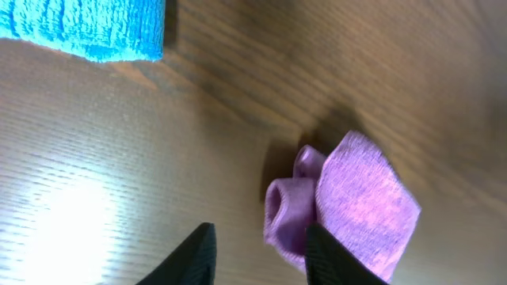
In the left-right direction, how far is the purple cloth seen at column 344, row 192 from the fingers? Measure in inches. Use signs: + is left.
=> -2.9
I want to point straight at the blue cloth seen at column 104, row 31. In my camera view, up or down?
=> up
Compute the distance along the gripper's forward axis from the finger tips to the blue cloth seen at column 104, row 31. Measure in inches.
=> 3.3
Say whether the arm needs to shift left or right to align with the blue cloth seen at column 104, row 31.
=> left
From the fingertips, how far forward (along the gripper axis) is the purple cloth seen at column 344, row 192? Measure in inches.
=> 4.1
